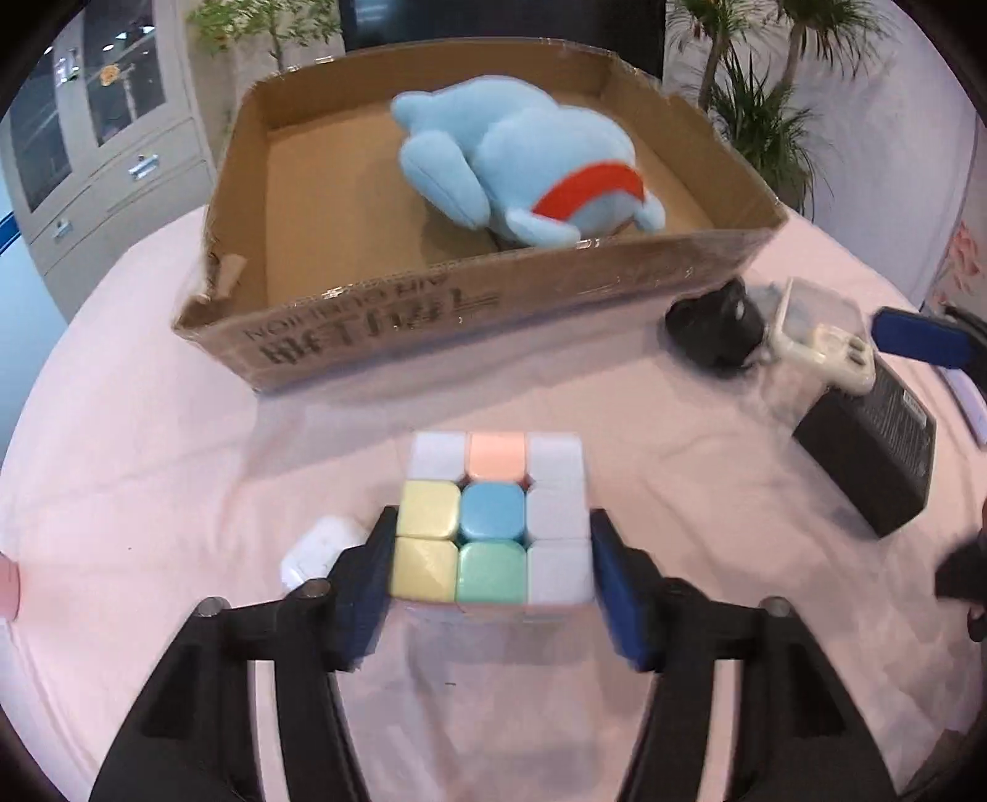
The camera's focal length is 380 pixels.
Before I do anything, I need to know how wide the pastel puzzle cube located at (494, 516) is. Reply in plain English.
It measures about 1.9 cm.
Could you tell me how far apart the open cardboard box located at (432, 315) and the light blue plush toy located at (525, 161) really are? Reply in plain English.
I get 10.5 cm.
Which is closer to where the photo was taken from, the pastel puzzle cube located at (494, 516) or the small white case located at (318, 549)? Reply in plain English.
It's the pastel puzzle cube.
